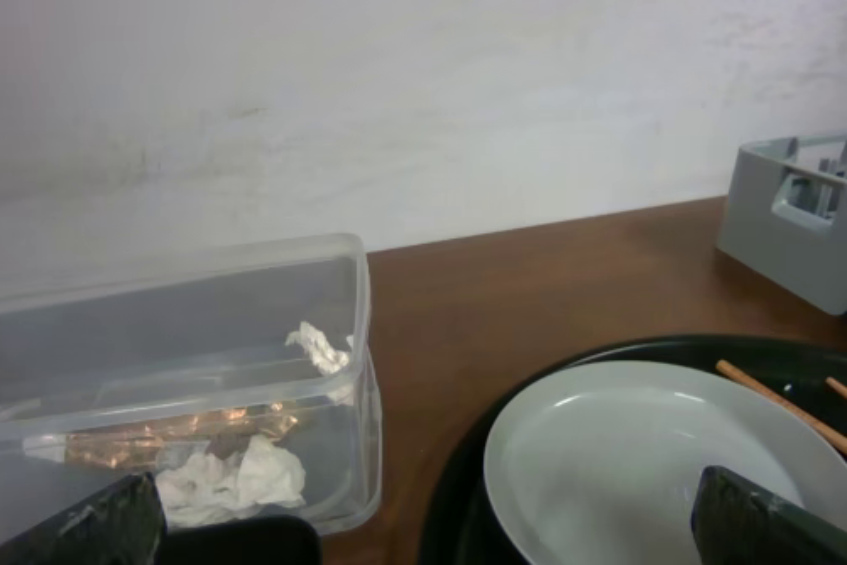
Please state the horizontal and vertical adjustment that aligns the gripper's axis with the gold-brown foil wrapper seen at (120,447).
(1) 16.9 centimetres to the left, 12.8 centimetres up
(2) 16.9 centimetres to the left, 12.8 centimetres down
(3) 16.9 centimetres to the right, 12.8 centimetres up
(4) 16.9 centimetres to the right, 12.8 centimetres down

2

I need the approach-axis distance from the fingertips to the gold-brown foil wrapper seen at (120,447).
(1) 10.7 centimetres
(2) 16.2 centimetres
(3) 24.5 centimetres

2

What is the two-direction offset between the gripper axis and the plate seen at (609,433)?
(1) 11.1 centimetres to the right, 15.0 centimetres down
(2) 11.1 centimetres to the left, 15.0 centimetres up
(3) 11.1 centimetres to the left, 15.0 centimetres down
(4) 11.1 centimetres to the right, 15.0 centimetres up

1

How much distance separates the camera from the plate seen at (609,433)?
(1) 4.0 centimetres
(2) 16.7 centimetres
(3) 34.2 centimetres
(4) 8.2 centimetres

3

